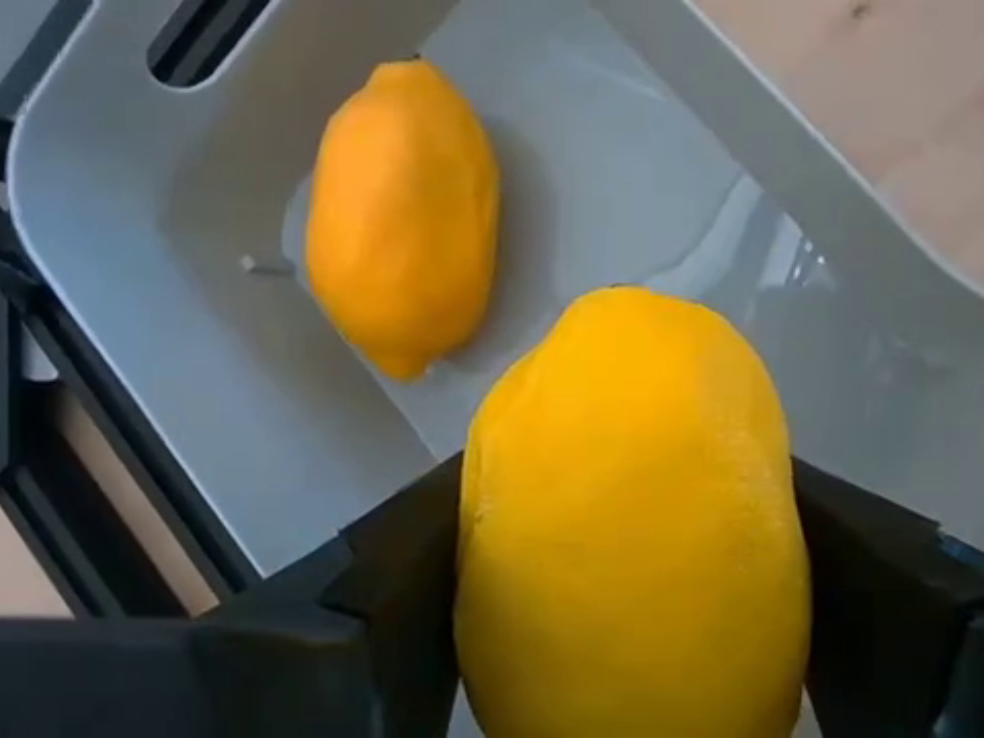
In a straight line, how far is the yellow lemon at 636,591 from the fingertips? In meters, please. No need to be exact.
around 0.04 m
